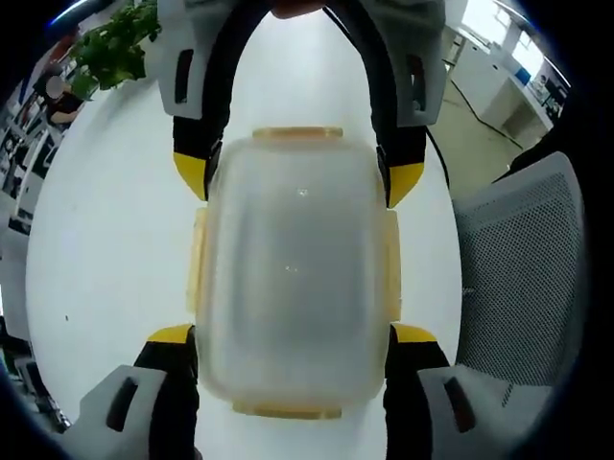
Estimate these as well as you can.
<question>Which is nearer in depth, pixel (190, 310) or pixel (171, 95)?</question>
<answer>pixel (171, 95)</answer>
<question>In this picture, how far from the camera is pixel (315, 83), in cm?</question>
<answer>24.1</answer>
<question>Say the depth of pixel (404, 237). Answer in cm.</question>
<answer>17.6</answer>
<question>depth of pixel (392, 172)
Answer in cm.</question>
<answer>9.9</answer>
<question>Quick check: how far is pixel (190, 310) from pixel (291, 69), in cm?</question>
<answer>36.2</answer>
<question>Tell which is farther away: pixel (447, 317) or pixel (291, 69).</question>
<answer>pixel (291, 69)</answer>
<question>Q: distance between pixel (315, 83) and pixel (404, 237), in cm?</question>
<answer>24.4</answer>
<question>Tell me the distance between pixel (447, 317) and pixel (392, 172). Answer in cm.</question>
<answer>16.3</answer>
